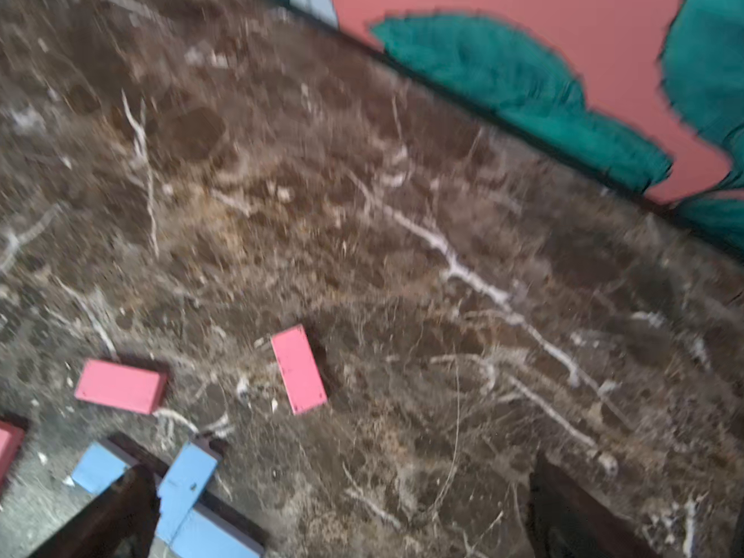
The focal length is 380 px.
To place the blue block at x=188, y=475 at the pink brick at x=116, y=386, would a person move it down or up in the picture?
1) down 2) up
2
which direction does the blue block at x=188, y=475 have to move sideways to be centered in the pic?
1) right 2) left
1
